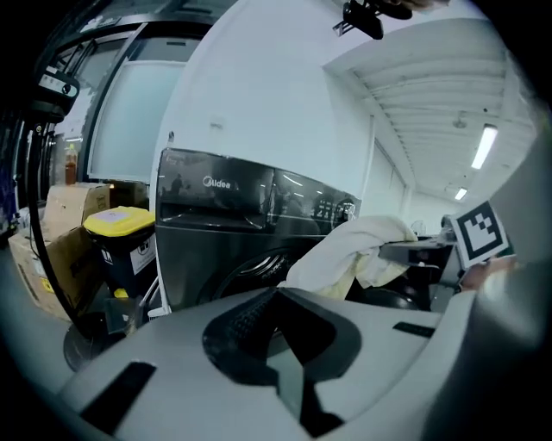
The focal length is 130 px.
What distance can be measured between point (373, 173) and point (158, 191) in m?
2.929

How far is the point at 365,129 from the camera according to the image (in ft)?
4.694

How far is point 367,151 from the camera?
61.98 inches

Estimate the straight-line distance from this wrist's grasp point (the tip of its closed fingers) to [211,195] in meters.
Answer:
0.181

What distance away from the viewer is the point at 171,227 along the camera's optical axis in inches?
7.56

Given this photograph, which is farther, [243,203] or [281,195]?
[281,195]

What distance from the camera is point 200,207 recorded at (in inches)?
8.09

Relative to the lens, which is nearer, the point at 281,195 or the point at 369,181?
the point at 281,195

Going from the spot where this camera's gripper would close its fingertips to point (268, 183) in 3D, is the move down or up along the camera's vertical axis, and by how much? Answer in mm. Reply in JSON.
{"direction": "up", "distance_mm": 130}

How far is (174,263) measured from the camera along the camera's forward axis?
209 mm

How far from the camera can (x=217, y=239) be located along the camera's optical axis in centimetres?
22.8

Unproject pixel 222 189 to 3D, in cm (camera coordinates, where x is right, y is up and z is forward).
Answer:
(-9.0, 5.7, 21.1)

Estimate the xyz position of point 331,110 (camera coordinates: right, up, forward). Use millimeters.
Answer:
(619, 1226, 1089)

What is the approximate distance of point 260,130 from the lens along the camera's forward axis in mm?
878

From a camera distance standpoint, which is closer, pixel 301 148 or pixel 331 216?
pixel 331 216

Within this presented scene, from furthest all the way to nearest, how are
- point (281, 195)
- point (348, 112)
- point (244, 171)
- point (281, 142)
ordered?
point (348, 112) → point (281, 142) → point (281, 195) → point (244, 171)

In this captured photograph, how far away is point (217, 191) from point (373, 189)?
2.906 metres

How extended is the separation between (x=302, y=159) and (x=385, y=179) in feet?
8.801

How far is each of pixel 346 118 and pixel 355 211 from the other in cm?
160.0

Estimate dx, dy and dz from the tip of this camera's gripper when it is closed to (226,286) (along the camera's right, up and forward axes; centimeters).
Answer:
(-13.2, -11.1, 19.8)

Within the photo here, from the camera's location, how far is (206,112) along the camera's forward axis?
67.5cm

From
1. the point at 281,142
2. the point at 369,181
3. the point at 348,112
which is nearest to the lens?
the point at 281,142

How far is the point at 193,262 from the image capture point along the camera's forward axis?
22.3cm

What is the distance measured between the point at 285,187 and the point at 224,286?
265mm

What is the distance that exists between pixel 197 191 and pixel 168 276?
0.184 metres

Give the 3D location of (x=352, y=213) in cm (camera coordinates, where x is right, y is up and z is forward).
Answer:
(24.2, 3.1, 37.0)

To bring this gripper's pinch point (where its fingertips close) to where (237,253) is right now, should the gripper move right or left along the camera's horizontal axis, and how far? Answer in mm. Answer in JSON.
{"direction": "left", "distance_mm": 82}
